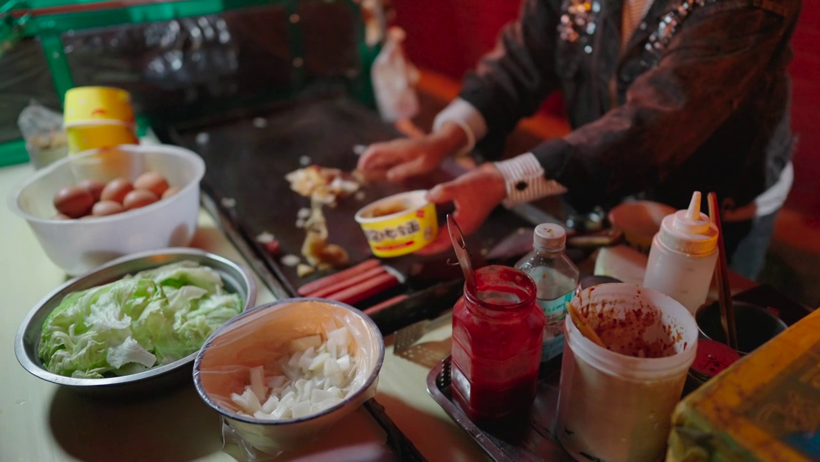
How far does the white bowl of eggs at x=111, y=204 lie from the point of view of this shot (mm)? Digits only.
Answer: 987
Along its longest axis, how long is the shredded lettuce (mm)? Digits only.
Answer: 225
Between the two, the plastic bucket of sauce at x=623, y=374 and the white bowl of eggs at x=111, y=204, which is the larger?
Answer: white bowl of eggs
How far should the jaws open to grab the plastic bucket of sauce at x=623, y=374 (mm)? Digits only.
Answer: 108
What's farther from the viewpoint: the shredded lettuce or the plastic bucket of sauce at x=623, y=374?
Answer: shredded lettuce
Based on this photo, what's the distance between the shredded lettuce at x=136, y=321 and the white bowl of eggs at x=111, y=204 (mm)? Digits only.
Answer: 262
